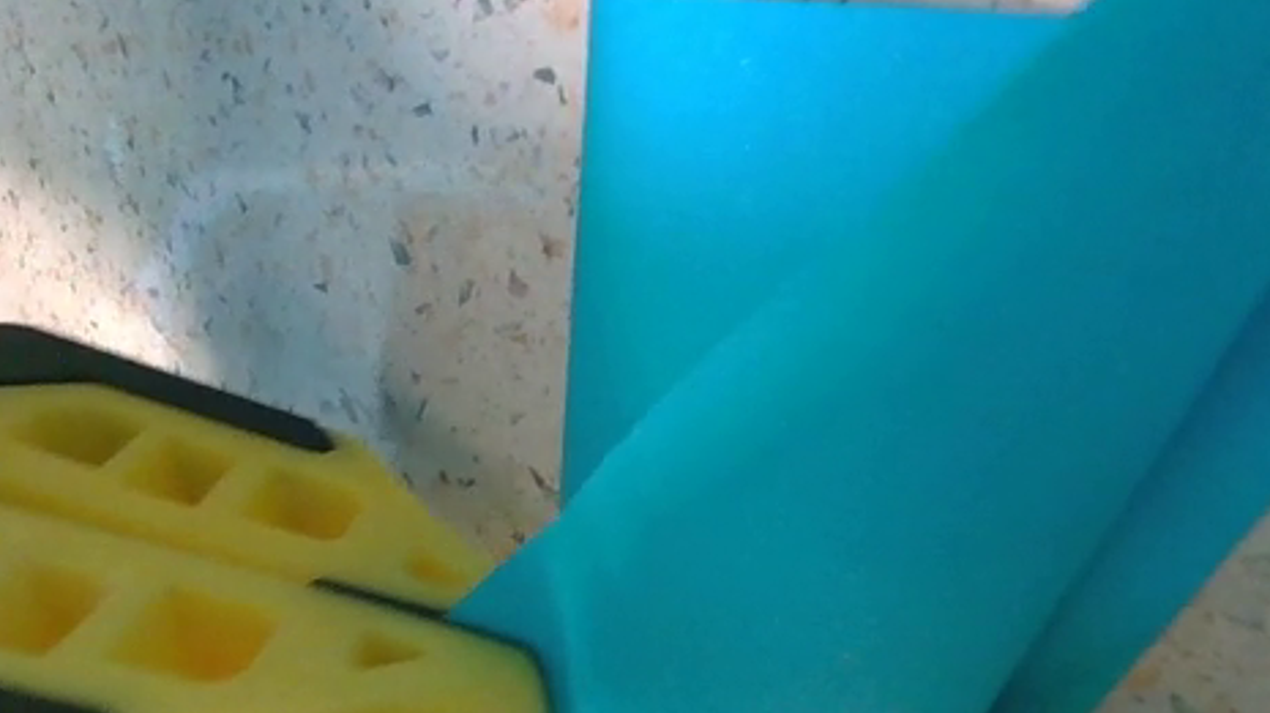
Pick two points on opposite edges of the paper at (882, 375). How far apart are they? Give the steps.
Actual size ≈ 6.3 cm
Opposite edges: (591, 122), (1163, 618)
Size in the image = √((1163 − 591)² + (618 − 122)²) = 757 px
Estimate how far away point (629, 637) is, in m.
0.089
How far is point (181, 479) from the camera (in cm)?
10.8
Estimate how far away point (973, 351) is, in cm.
6.9
